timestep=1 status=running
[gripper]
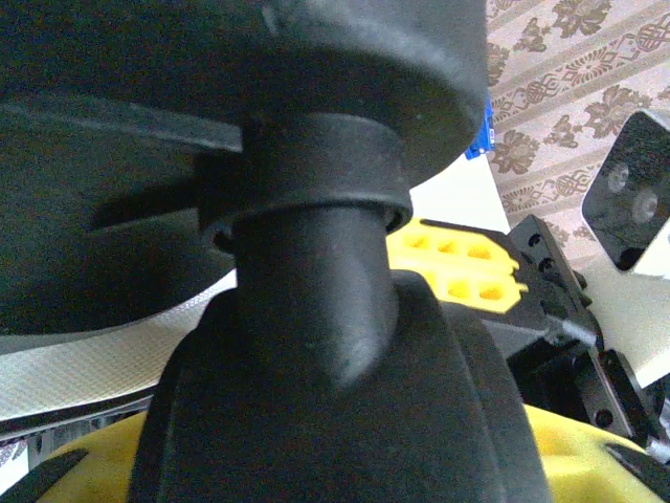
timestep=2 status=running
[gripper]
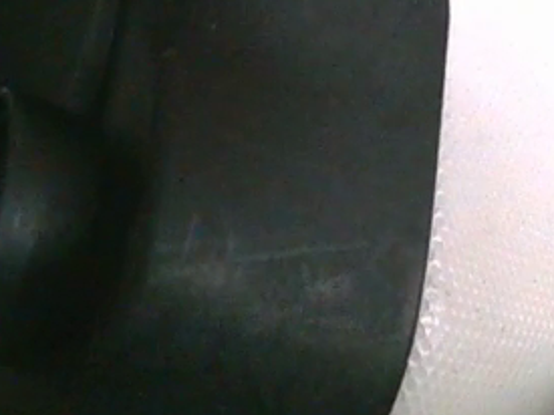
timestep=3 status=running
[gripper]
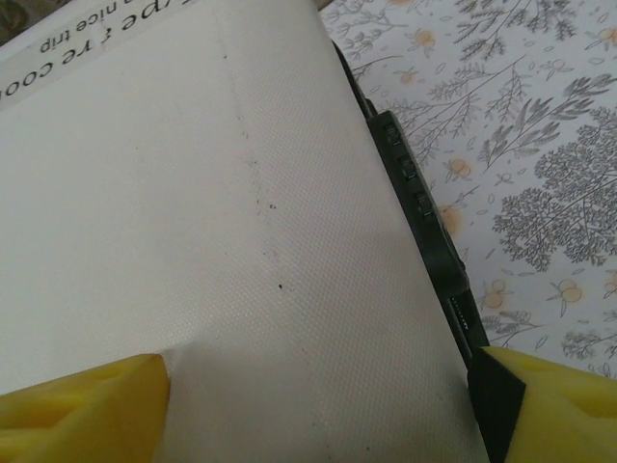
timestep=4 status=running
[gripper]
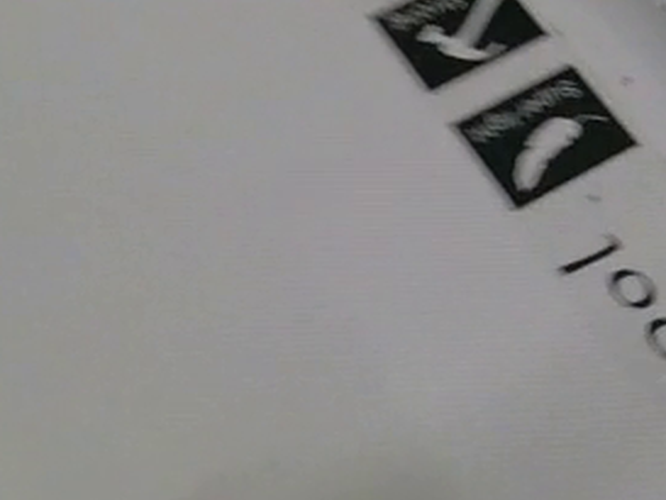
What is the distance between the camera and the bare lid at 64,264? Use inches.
Approx. 6.3 inches.
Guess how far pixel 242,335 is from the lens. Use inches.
Approx. 6.0 inches.
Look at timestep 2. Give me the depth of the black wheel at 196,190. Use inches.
Approx. 2.6 inches.
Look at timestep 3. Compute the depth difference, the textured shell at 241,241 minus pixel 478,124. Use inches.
Approx. -7.8 inches.
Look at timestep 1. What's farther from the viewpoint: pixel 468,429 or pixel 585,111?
Pixel 585,111.
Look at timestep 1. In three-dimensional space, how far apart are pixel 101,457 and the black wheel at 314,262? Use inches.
Approx. 1.8 inches.
